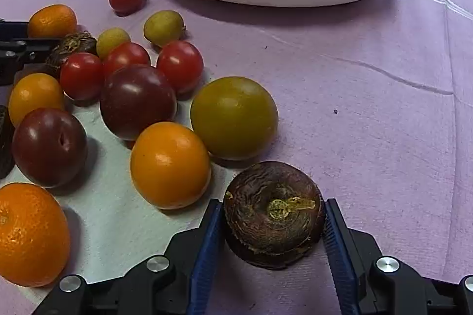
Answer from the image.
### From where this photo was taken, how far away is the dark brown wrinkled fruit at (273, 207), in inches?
4.2 inches.

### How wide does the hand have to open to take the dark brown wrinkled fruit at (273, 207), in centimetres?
3.6 centimetres

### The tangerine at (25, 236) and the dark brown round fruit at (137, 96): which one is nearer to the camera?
the tangerine

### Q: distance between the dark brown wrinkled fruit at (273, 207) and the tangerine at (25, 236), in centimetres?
Estimated: 9.8 centimetres.

